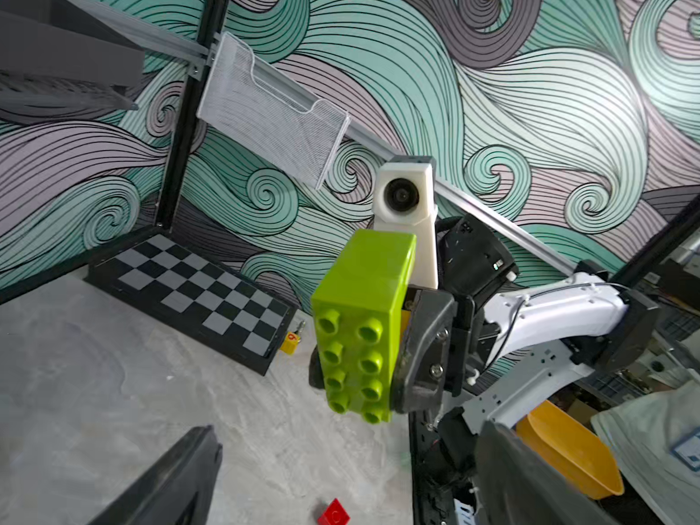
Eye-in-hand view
Does the gap between the lens and pixel (314, 237) exceed 21 inches?
Yes.
Pixel (591, 452) nearer to the lens than pixel (85, 132)?
No.
Pixel (493, 488) vs pixel (434, 271): is the first one farther from the camera?
No.
how much deeper in the frame is pixel (690, 309) than pixel (114, 153)
Give it in inches.
3.2 inches behind.
Measure how far pixel (114, 153) and pixel (314, 237) are from each other. Give it in inches.
Roughly 16.7 inches in a straight line.
How far from pixel (434, 271) is pixel (85, 132), in inches?
Best guess: 23.1 inches.
